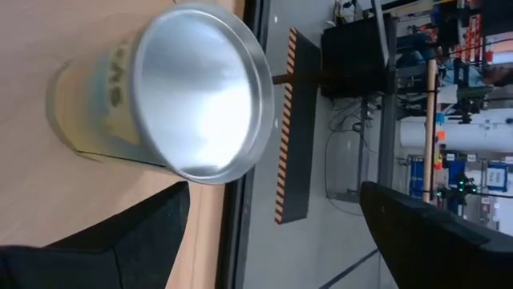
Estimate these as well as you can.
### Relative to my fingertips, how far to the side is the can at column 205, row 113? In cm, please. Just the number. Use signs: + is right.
-3.0

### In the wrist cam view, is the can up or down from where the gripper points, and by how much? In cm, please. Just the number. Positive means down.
-3.2

